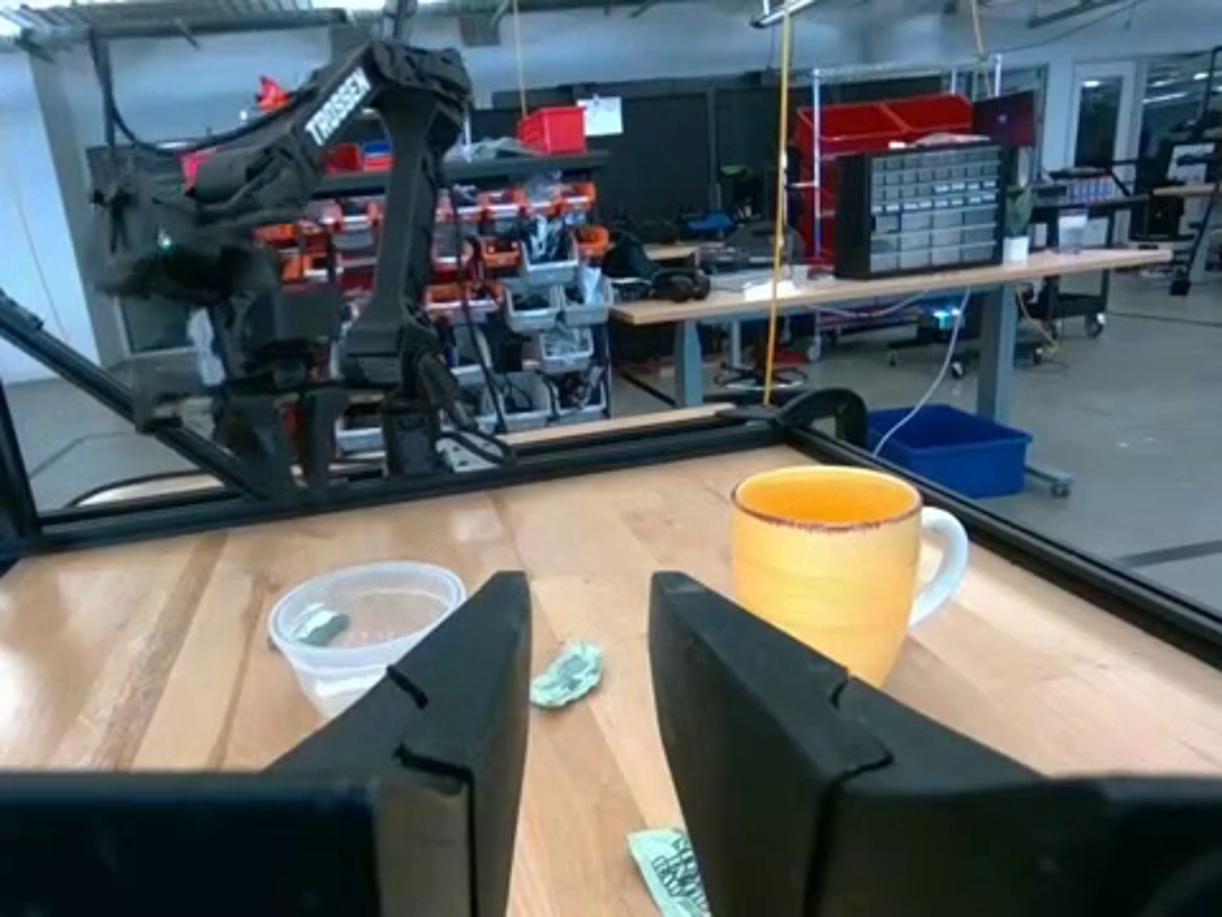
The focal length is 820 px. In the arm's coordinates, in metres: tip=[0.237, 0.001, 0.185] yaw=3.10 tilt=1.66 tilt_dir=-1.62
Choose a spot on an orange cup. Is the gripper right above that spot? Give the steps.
Orange cup: at (826, 561)
Where the gripper would land: below the picture
Offset right in the picture: about 0.119 m
Offset up in the picture: about 0.243 m
Picture right, in the arm's axes = (cos(yaw), sin(yaw)) = (cos(3.10), sin(3.10)) = (-0.999, 0.042)
Picture up, in the arm's axes = (-sin(yaw), cos(yaw)) = (-0.042, -0.999)
Move = offset right * picture right + offset up * picture up = 0.119 * (-0.999, 0.042) + 0.243 * (-0.042, -0.999) = (-0.129, -0.238) m
New position = tip + move = (0.237, 0.001) + (-0.129, -0.238) = (0.108, -0.237) m
Length of the move = sqrt((-0.129)^2 + (-0.238)^2) = 0.271 m
Lined up (within 0.02 m)? 0.271 >= 0.02, so no
